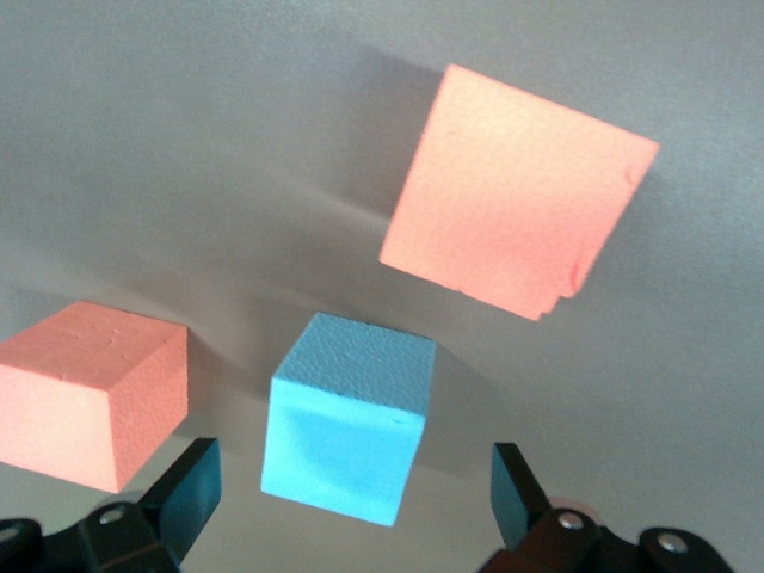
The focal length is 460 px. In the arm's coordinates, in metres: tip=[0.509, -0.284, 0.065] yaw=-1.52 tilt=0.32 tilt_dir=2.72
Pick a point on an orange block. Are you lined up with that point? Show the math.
Orange block: pixel (93, 381)
Going straight down, the gripper lands at: (364, 440)
Offset right in the picture ≈ -0.117 m
Offset up in the picture ≈ 0.014 m
Picture right, in the arm's axes = (cos(yaw), sin(yaw)) = (cos(-1.52), sin(-1.52)) = (0.051, -0.999)
Picture up, in the arm's axes = (-sin(yaw), cos(yaw)) = (0.999, 0.051)
Move = offset right * picture right + offset up * picture up = -0.117 * (0.051, -0.999) + 0.014 * (0.999, 0.051) = (0.008, 0.118) m
New position = tip + move = (0.509, -0.284) + (0.008, 0.118) = (0.517, -0.166) m
Length of the move = sqrt(0.008^2 + 0.118^2) = 0.118 m
Lined up (within 0.02 m)? 0.118 >= 0.02, so no
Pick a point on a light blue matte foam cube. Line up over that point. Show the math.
Light blue matte foam cube: pixel (351, 384)
Going straight down, the gripper lands at: (364, 440)
Offset right in the picture ≈ -0.006 m
Offset up in the picture ≈ 0.019 m
Picture right, in the arm's axes = (cos(yaw), sin(yaw)) = (cos(-1.52), sin(-1.52)) = (0.051, -0.999)
Picture up, in the arm's axes = (-sin(yaw), cos(yaw)) = (0.999, 0.051)
Move = offset right * picture right + offset up * picture up = -0.006 * (0.051, -0.999) + 0.019 * (0.999, 0.051) = (0.019, 0.007) m
New position = tip + move = (0.509, -0.284) + (0.019, 0.007) = (0.528, -0.277) m
Length of the move = sqrt(0.019^2 + 0.007^2) = 0.02025 m
Already lined up (within 0.02 m)? 0.02025 >= 0.02, so no
